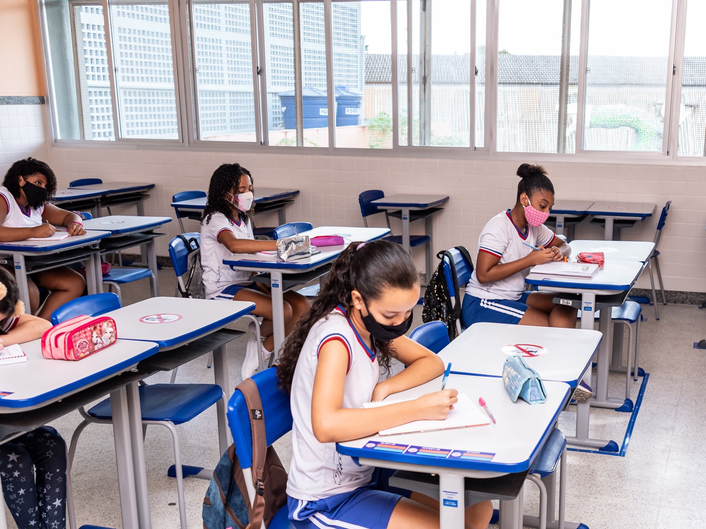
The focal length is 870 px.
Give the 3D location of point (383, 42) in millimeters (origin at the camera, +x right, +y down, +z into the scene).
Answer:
(293, -1985, 7998)

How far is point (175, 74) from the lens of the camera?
881 cm

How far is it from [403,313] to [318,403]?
1.12 ft

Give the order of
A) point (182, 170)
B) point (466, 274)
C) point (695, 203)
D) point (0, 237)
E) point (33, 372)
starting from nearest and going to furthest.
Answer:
point (33, 372), point (466, 274), point (0, 237), point (695, 203), point (182, 170)

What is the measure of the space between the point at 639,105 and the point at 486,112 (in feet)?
4.36

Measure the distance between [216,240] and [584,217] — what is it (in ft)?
10.5

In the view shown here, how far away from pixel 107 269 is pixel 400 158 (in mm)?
2885

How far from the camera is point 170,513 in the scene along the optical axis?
11.5 ft

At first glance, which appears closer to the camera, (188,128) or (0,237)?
(0,237)

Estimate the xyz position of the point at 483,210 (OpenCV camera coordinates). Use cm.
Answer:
(118, -48, 774)

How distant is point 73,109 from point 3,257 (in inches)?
163

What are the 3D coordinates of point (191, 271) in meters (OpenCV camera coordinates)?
(-0.98, 0.05, 5.51)

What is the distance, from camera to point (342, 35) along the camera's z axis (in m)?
8.14

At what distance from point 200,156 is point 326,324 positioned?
22.0ft

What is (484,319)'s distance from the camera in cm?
443

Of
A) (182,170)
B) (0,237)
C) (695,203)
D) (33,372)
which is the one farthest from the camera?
(182,170)

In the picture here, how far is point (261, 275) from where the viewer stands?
511 centimetres

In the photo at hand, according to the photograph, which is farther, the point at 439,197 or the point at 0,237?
the point at 439,197

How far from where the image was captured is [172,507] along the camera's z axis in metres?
3.58

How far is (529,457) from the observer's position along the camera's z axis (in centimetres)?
193

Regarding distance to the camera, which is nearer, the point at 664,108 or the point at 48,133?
the point at 664,108

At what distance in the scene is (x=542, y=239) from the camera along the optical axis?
4.55 metres

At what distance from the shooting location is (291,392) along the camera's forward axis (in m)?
2.37
